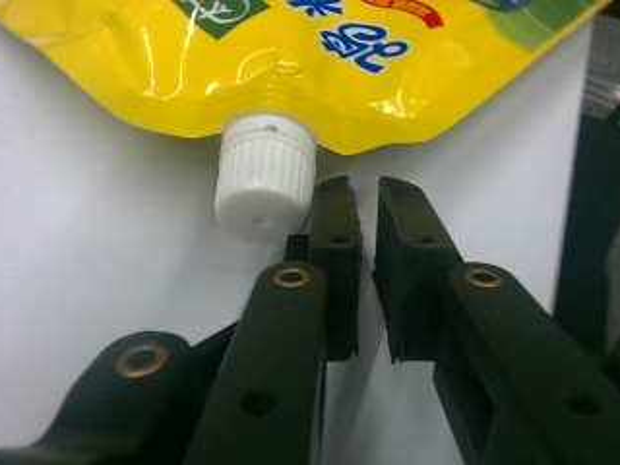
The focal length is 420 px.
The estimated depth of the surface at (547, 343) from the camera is 5.9 cm.
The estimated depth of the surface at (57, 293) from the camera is 10.1 cm.
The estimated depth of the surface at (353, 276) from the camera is 8.0 cm.
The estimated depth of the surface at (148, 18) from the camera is 10.1 cm.
